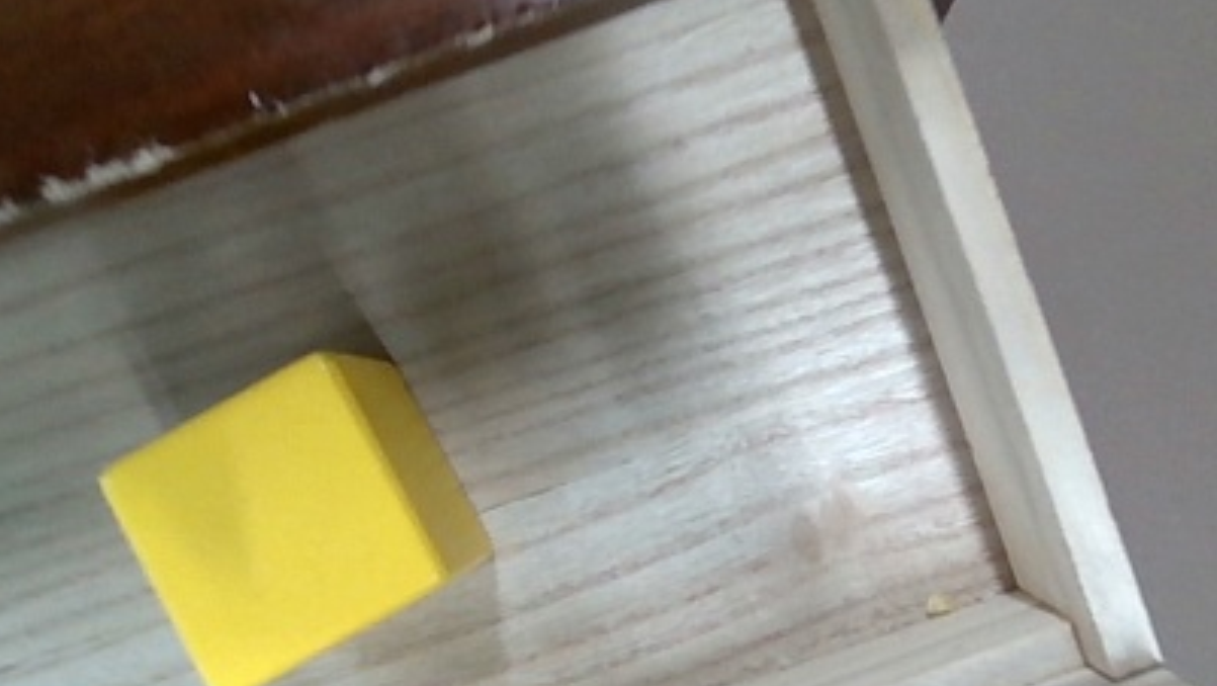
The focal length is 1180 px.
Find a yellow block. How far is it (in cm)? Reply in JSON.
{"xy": [295, 514], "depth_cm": 21.6}
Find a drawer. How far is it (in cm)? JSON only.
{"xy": [681, 259], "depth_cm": 26.3}
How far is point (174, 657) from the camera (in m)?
0.264
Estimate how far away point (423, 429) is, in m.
0.254
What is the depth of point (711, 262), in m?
0.263
